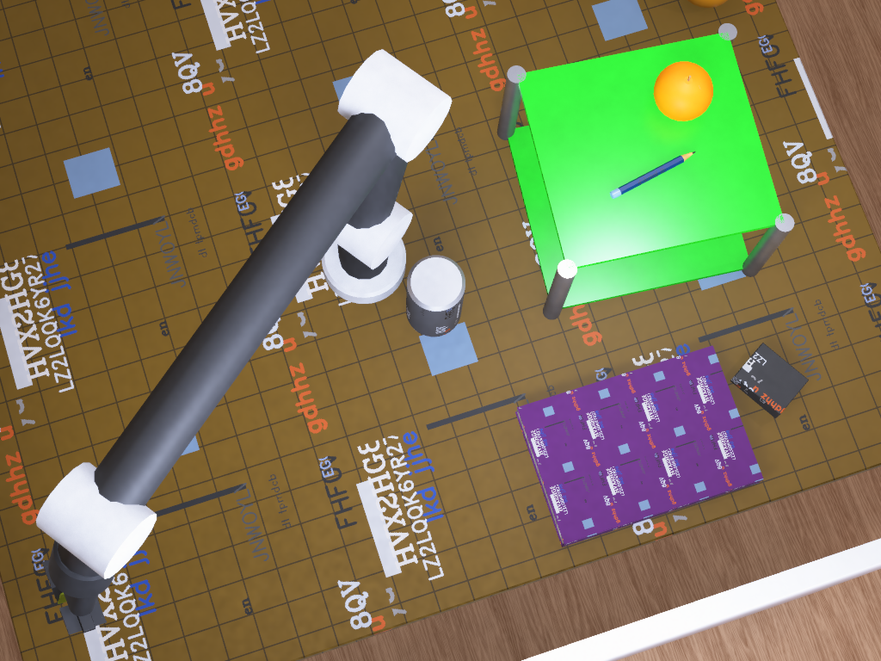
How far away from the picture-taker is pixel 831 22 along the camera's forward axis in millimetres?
2961

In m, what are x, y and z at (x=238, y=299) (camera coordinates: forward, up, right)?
(1.499, 0.030, -0.191)

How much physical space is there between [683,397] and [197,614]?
612 millimetres

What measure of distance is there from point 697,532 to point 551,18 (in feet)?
3.520

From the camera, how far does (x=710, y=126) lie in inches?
69.81

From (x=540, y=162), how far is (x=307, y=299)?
0.336 meters

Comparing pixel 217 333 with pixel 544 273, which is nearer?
pixel 217 333

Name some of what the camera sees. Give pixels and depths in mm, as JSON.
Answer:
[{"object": "pencil", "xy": [649, 175], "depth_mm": 1747}, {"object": "can", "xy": [434, 295], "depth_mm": 1766}]

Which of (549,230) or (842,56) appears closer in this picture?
(549,230)

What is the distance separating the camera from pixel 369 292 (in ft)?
6.088

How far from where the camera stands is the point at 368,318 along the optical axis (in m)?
1.884

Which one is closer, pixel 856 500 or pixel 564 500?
pixel 564 500

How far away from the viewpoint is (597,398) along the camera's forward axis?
183.9 centimetres

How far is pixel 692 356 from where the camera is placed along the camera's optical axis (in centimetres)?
185.5

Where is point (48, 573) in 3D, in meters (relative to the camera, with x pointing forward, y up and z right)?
(1.659, -0.255, -0.412)

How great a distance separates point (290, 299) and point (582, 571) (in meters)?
1.301

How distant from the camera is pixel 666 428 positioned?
6.012ft

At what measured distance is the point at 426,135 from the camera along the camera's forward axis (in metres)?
1.552
